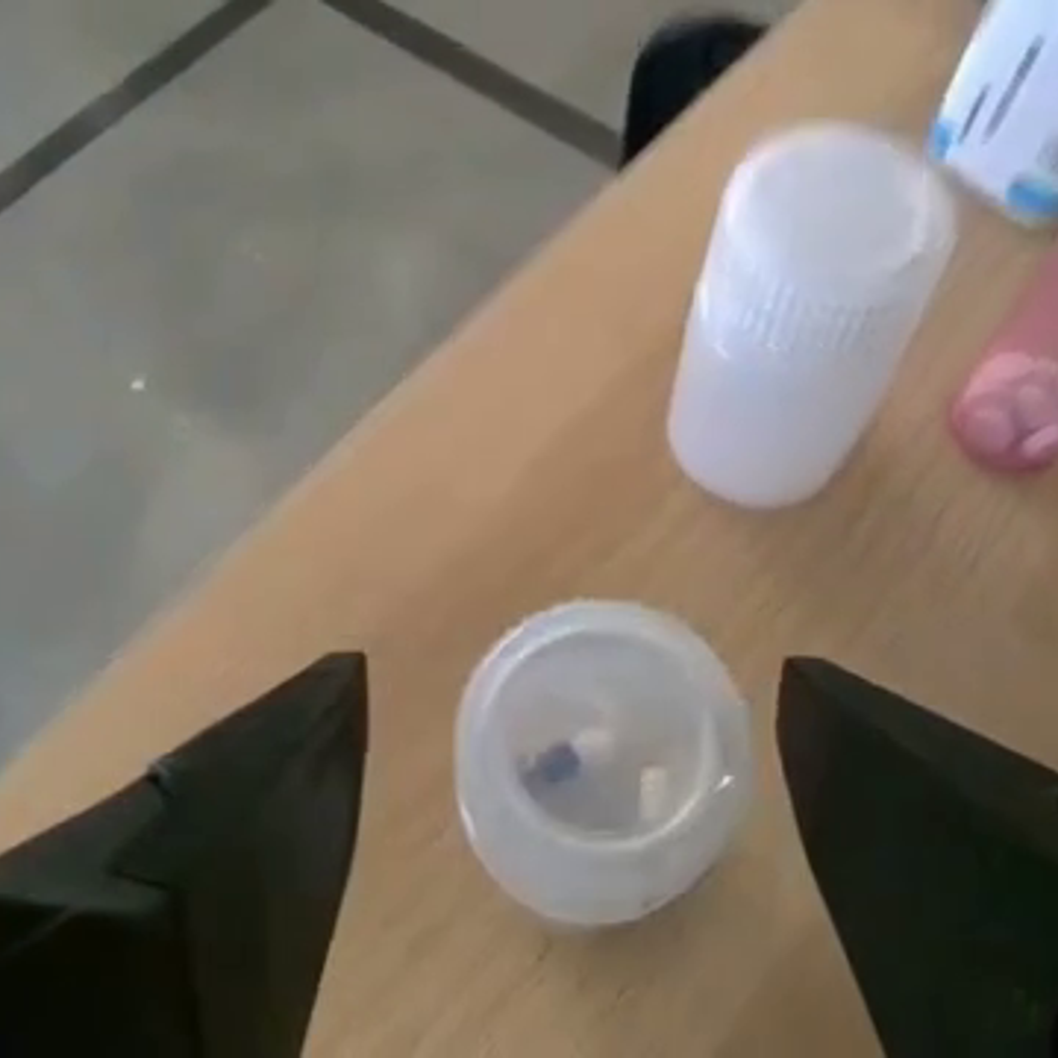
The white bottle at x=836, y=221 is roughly three centimetres across.
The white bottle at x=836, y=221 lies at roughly thirteen centimetres from the camera.
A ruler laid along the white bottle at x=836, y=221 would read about six centimetres.
